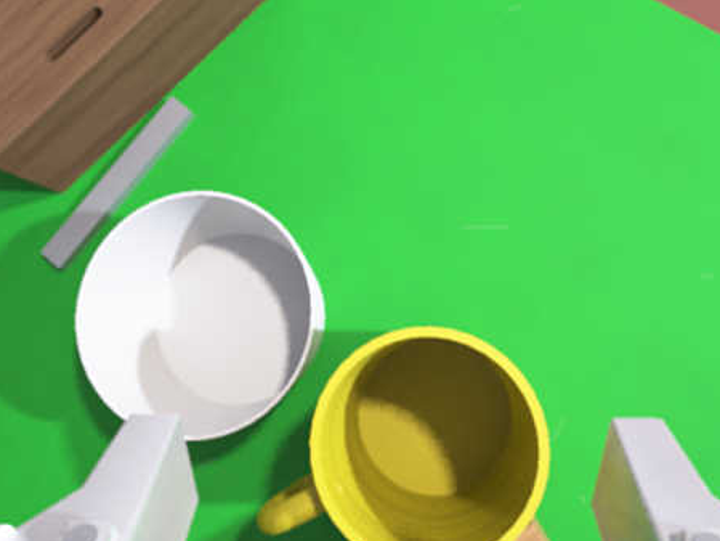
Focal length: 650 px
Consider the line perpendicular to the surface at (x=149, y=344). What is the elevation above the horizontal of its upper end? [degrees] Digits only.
8
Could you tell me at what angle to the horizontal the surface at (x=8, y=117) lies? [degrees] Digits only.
0
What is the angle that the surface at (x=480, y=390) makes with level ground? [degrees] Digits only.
0
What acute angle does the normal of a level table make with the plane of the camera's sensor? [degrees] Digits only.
80
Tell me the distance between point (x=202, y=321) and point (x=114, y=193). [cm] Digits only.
8.2
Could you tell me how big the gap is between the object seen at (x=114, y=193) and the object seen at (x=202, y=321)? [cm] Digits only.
4.5
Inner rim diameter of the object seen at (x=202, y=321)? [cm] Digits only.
9.9
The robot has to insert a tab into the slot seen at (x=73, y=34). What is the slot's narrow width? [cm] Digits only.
0.7
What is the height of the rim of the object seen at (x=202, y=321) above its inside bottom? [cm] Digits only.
5.7
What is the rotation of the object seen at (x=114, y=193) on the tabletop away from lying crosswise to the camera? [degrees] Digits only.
51
